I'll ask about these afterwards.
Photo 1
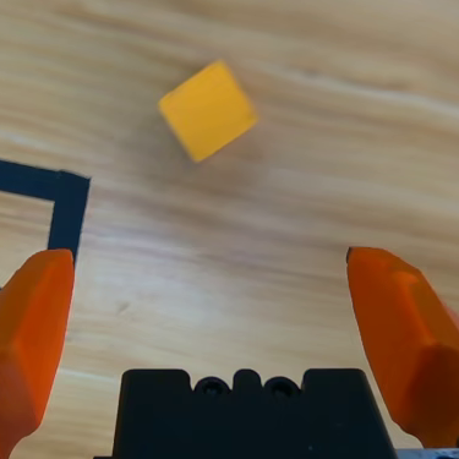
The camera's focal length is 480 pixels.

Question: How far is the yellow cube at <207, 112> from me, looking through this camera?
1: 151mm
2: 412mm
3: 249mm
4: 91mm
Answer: 3

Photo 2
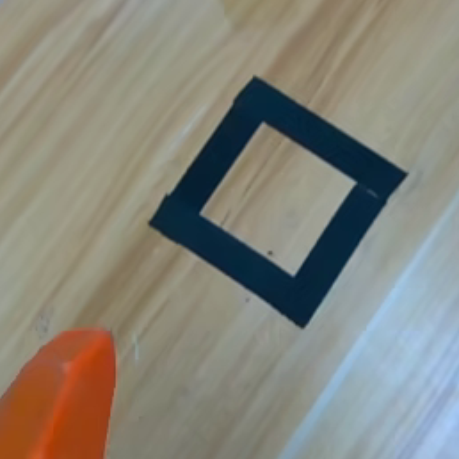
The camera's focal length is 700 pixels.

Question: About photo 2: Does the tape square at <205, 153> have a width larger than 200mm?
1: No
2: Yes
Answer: 1

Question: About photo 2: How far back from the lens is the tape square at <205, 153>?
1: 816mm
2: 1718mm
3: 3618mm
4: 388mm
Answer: 4

